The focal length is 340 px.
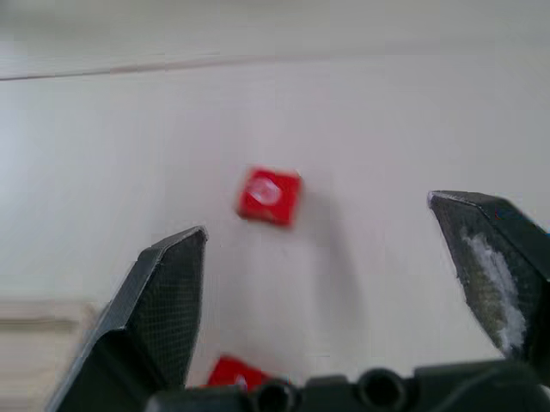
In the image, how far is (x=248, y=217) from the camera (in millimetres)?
182

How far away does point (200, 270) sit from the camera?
0.097 metres

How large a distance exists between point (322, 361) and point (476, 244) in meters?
0.097

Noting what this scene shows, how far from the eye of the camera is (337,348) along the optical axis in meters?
0.152

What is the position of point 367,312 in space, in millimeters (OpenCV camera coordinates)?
(45, 50, 159)

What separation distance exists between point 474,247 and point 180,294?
0.230 ft

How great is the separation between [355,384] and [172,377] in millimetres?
40

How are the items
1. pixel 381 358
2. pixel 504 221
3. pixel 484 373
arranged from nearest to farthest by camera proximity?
pixel 484 373, pixel 504 221, pixel 381 358

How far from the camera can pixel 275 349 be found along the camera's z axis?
15.2 centimetres

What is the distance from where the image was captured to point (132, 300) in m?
0.065

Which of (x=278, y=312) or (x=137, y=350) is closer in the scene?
(x=137, y=350)

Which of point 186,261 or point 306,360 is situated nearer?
point 186,261

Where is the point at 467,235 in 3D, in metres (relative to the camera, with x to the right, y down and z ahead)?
(0.047, 0.007, 0.081)

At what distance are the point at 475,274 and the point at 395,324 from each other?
0.281ft

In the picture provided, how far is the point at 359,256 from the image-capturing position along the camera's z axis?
0.172 m

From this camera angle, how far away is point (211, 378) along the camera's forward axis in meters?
0.135

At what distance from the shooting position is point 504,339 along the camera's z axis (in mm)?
69

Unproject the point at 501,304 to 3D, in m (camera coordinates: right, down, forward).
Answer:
(0.048, 0.020, 0.069)

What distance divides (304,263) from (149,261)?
0.110 meters

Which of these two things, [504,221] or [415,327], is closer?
[504,221]

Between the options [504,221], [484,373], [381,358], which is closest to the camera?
[484,373]

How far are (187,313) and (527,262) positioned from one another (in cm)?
7.3

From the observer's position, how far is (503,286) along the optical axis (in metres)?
0.068
